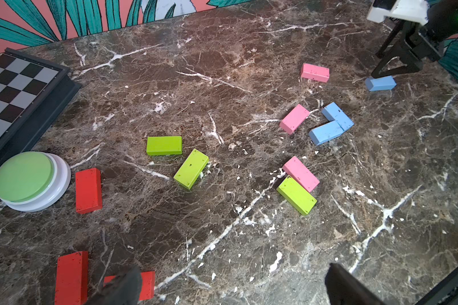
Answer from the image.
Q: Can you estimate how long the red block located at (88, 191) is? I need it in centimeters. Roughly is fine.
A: Probably 6 cm.
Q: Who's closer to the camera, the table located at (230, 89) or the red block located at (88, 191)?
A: the red block
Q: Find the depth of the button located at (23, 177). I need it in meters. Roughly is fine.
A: I'd estimate 0.27 m.
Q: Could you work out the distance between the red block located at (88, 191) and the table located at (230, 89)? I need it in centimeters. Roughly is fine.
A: It comes to 31 cm.
